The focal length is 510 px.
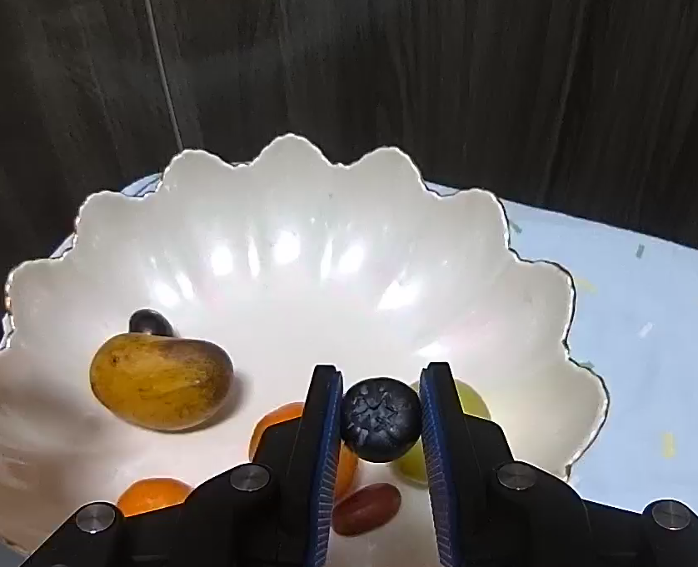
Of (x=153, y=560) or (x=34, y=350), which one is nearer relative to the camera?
(x=153, y=560)

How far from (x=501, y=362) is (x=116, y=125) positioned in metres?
0.385

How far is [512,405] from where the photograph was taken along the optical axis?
22.4 cm

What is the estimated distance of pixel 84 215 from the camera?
25.9 cm

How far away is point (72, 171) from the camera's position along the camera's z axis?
436mm

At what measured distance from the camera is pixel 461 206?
267 mm

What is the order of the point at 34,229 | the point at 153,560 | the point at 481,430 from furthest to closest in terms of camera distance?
the point at 34,229 → the point at 481,430 → the point at 153,560

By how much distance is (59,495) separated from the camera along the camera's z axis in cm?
19.6

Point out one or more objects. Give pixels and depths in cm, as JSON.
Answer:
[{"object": "dark berry", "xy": [380, 418], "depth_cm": 11.4}]

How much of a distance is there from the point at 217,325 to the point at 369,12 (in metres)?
0.308

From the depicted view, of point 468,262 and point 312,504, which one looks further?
point 468,262

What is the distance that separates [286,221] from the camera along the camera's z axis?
30.2 cm

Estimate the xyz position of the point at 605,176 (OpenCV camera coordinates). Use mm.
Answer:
(293, -119, 527)

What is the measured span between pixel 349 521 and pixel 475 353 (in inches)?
4.16

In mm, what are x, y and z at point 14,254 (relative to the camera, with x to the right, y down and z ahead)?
(-369, -25, 478)

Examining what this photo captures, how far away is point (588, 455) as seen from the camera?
9.10 inches

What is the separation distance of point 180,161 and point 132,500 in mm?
193

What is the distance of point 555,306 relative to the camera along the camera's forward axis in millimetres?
221
